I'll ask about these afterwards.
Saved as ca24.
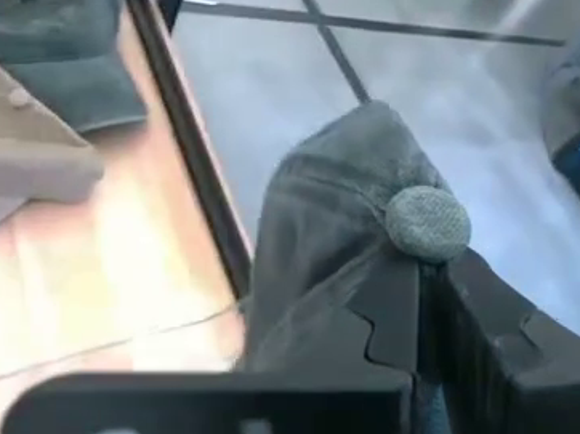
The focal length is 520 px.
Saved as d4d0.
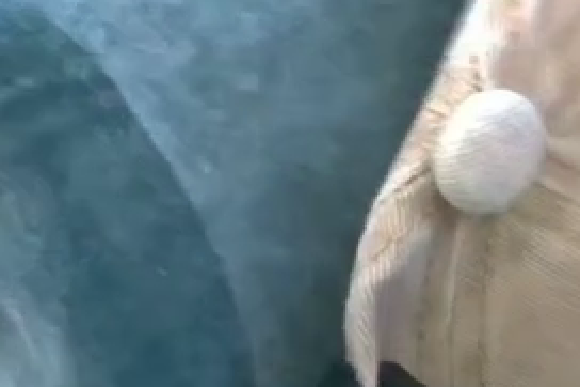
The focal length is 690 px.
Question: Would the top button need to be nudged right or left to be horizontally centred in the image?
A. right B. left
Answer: B.

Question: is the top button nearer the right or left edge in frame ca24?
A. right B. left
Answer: A.

